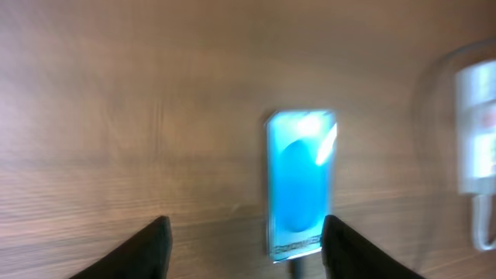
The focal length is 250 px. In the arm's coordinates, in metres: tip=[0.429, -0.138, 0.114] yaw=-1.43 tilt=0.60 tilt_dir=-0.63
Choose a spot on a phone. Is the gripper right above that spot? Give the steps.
Phone: pixel (302, 130)
Where the gripper would land: (181, 174)
Gap right in the image ≈ 0.117 m
Gap up in the image ≈ 0.038 m
Image right, in the arm's axes = (cos(yaw), sin(yaw)) = (cos(-1.43), sin(-1.43)) = (0.140, -0.990)
Image up, in the arm's axes = (-sin(yaw), cos(yaw)) = (0.990, 0.140)
Move = gap right · image right + gap up · image up = 0.117 · (0.140, -0.990) + 0.038 · (0.990, 0.140) = (0.054, -0.111) m
Target = tip + move = (0.429, -0.138) + (0.054, -0.111) = (0.483, -0.249) m
Length of the move = √(0.054² + (-0.111)²) = 0.123 m
Lined up (within 0.02 m)? 0.123 ≥ 0.02, so no
